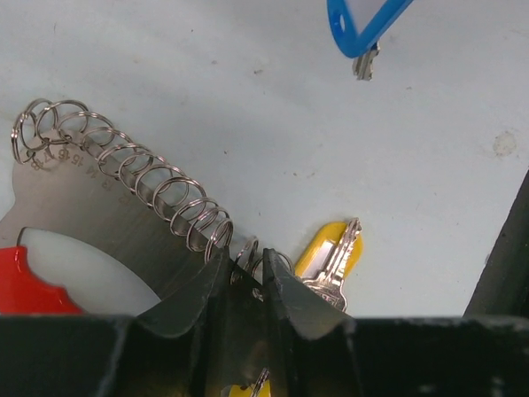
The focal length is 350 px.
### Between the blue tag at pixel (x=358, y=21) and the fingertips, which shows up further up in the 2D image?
In the 2D image, the blue tag at pixel (x=358, y=21) appears further up.

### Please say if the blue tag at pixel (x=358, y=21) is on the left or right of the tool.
That's right.

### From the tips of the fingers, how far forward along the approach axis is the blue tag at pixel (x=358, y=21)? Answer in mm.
About 10 millimetres.

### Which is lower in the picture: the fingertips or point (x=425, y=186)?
The fingertips are lower in the picture.

